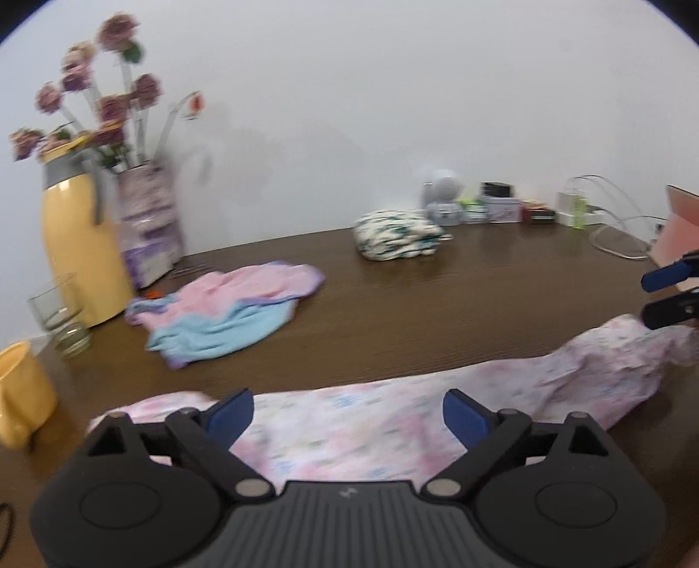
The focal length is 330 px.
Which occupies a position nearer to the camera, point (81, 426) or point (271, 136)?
point (81, 426)

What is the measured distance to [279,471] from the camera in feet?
0.609

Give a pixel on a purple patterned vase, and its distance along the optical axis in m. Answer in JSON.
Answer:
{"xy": [150, 227], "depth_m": 0.581}

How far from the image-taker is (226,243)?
0.746 meters

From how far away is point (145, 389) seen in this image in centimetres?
28.5

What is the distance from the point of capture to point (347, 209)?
75.0 centimetres

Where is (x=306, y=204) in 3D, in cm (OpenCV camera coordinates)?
(-10.1, -25.8, 73.1)

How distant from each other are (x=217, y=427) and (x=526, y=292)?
0.421 metres

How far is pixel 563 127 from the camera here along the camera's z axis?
68.8 centimetres

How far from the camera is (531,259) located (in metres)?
0.503

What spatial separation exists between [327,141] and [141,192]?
42.9cm

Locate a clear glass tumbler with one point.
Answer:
[54, 303]

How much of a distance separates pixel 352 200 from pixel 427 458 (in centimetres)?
66.4

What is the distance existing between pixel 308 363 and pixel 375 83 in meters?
0.667

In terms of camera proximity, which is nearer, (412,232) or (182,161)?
(412,232)

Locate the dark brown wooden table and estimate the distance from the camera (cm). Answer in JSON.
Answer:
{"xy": [415, 306], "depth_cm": 39.2}

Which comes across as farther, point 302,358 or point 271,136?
point 271,136

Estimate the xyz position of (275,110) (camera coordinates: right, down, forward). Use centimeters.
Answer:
(-16.8, -46.2, 61.9)

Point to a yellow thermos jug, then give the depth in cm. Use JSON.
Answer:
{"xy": [81, 258], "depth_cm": 37.5}

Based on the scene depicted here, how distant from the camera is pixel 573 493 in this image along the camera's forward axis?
47 millimetres

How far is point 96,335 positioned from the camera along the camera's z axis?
397 mm
